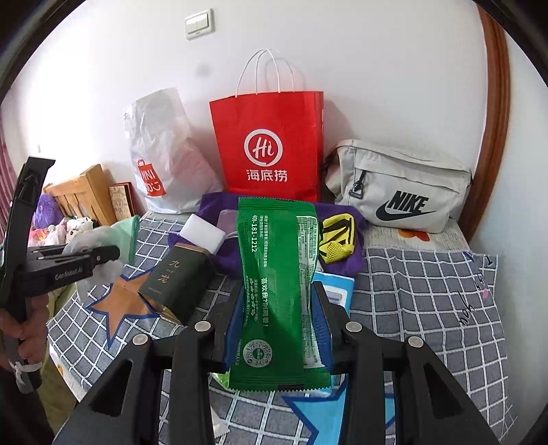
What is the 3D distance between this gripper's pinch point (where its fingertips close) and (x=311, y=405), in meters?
0.19

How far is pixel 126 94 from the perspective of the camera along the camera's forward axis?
0.48m

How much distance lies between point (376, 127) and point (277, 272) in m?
0.49

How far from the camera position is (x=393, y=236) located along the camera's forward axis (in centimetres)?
41.5

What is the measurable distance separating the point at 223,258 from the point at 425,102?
1.916ft

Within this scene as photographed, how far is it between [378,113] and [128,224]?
21.62 inches

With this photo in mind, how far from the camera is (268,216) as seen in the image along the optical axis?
127mm

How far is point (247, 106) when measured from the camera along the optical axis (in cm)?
36.8

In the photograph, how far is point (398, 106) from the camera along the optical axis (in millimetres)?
382

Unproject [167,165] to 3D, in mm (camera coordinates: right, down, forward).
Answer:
(-243, -149, 400)

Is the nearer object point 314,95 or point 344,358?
point 344,358

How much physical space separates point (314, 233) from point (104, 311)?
1.415ft

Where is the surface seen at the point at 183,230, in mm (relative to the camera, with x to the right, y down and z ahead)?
(-183, -5, 378)

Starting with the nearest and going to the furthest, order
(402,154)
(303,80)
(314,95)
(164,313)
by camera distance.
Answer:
(164,313) → (314,95) → (402,154) → (303,80)

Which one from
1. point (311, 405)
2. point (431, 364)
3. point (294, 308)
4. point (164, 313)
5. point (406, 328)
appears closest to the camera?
point (431, 364)

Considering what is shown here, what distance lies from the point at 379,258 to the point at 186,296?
340mm

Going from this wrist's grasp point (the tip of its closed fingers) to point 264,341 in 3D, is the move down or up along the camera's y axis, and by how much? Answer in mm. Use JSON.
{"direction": "down", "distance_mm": 18}

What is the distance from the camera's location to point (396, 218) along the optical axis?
1.331 feet

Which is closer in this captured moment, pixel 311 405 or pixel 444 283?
pixel 311 405

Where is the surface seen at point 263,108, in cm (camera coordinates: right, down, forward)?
(-3.0, -24.6, 36.4)

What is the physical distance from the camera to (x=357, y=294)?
31.3cm

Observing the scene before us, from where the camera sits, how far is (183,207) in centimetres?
49.4

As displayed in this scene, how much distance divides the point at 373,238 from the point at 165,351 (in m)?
0.43

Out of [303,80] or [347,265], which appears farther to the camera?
[303,80]

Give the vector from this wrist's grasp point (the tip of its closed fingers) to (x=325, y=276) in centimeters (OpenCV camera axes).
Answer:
(6.2, 2.2, 14.8)

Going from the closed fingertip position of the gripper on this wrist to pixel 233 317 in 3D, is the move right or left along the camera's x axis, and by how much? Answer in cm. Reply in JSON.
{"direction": "left", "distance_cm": 2.0}

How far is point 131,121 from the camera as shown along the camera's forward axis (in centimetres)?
33.3
